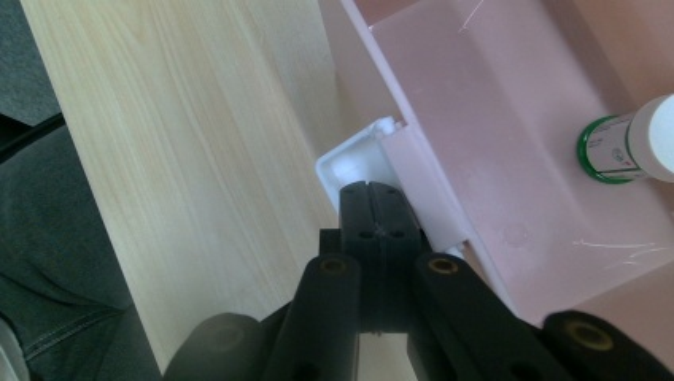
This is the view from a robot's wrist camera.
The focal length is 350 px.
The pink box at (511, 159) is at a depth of 20.3 centimetres.
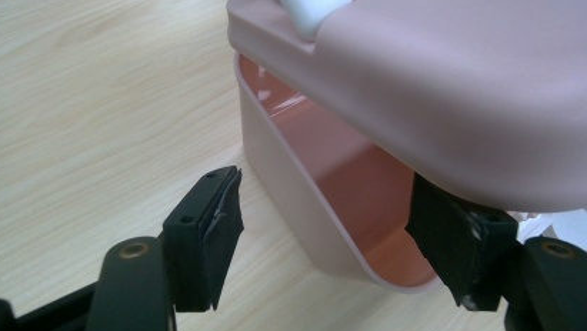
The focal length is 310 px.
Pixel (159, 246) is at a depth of 6.8 centimetres.
